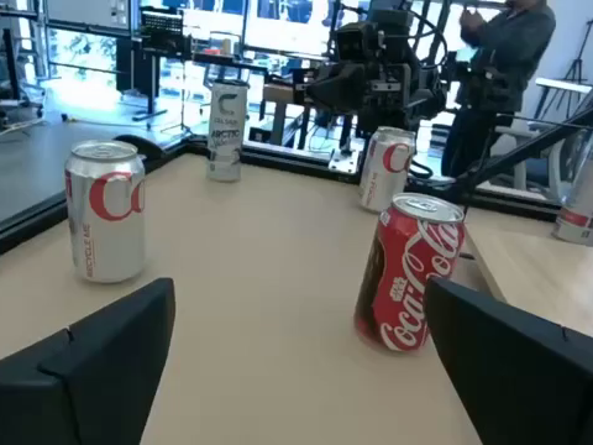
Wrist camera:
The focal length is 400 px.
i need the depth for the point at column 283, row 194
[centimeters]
65.2 centimetres.
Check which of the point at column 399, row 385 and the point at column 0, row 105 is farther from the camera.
The point at column 0, row 105.
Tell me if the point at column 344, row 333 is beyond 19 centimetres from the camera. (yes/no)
Yes.
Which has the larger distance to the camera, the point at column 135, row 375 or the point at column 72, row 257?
The point at column 72, row 257.
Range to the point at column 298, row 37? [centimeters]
379.6 centimetres.
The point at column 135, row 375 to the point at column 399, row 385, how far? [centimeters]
25.5 centimetres.
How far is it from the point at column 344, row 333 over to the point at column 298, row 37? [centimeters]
391.3 centimetres.
